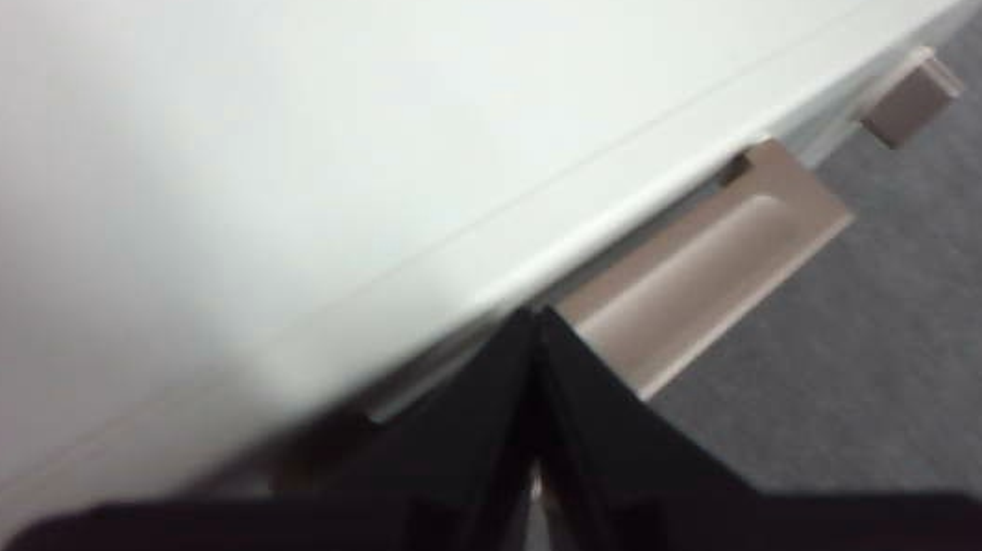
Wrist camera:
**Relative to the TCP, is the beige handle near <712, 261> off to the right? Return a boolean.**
true

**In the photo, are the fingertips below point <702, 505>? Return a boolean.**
False.

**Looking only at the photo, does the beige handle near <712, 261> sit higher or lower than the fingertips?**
The beige handle near <712, 261> is higher in the photo.

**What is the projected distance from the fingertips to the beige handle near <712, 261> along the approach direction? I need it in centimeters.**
The beige handle near <712, 261> is 4.5 cm ahead.

